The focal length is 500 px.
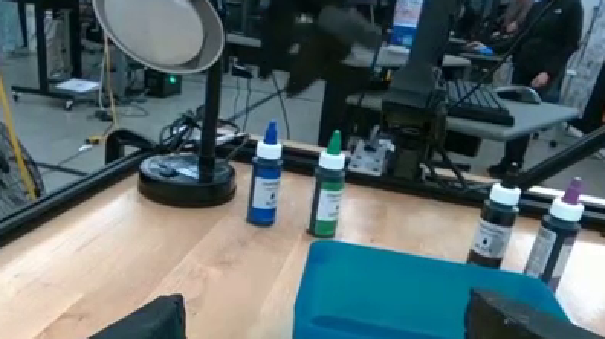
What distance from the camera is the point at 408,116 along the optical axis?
71.3 centimetres

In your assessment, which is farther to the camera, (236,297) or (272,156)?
(272,156)

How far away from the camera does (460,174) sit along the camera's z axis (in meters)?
0.744

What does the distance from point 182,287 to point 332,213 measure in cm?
19.7

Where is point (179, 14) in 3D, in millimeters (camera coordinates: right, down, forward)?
(-112, -139, 455)

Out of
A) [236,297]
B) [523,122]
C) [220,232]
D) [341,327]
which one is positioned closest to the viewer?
[341,327]

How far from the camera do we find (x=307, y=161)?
77.3 centimetres

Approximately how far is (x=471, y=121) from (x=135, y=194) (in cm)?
63.6

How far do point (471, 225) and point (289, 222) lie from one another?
245mm

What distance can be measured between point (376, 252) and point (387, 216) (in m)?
0.253

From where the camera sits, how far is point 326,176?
1.787ft

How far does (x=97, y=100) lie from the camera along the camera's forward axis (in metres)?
3.660

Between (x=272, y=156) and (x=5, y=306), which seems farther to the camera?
(x=272, y=156)

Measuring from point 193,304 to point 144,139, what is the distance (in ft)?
1.206

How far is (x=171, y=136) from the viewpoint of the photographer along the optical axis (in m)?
0.736

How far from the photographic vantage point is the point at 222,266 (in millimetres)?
471

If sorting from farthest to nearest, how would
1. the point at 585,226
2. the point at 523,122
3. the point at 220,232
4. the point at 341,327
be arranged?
the point at 523,122 > the point at 585,226 > the point at 220,232 > the point at 341,327

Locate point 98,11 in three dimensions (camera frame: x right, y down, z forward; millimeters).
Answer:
(-191, -147, 465)

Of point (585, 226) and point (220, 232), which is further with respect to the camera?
point (585, 226)

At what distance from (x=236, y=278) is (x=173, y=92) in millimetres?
3855

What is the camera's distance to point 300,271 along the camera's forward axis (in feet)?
1.594

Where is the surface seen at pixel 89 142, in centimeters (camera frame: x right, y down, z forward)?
(-129.4, -16.1, 295.6)

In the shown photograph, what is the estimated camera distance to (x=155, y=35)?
18.69 inches
